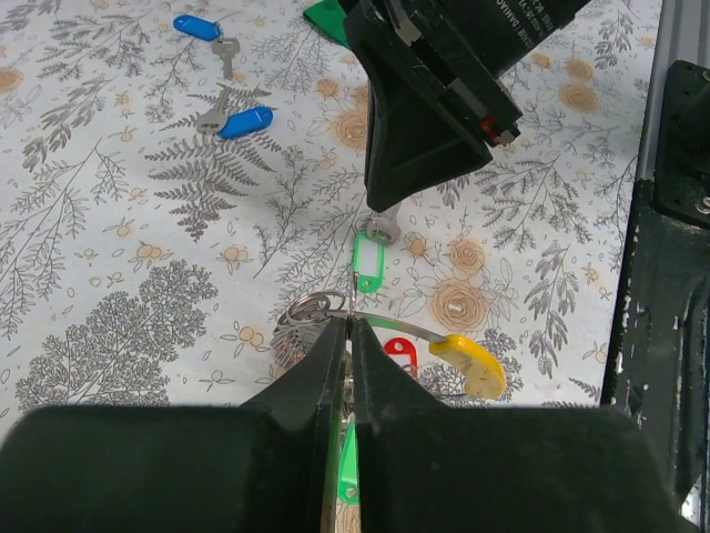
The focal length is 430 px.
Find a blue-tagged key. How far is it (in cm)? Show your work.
Location: (205, 30)
Edges: (174, 21), (221, 35)
Size in the image = √((221 - 174)² + (35 - 21)²) = 49 px
Physical size ≈ 4.7 cm
Depth = focal length · physical size / size in the image = 430 · 4.7 / 49 = 41.2 cm
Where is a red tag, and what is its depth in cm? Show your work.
Location: (401, 349)
Edges: (389, 339), (418, 365)
Size in the image = √((418 - 389)² + (365 - 339)²) = 39 px
Physical size ≈ 2.4 cm
Depth = focal length · physical size / size in the image = 430 · 2.4 / 39 = 26.5 cm
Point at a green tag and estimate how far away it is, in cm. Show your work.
Location: (368, 254)
Edges: (353, 262), (384, 263)
Size in the image = √((384 - 353)² + (263 - 262)²) = 31 px
Physical size ≈ 2.2 cm
Depth = focal length · physical size / size in the image = 430 · 2.2 / 31 = 30.5 cm
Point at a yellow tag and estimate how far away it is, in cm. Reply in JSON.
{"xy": [467, 355], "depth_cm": 15.8}
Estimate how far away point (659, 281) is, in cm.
32.5
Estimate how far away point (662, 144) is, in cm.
38.2
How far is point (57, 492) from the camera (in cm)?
3.0
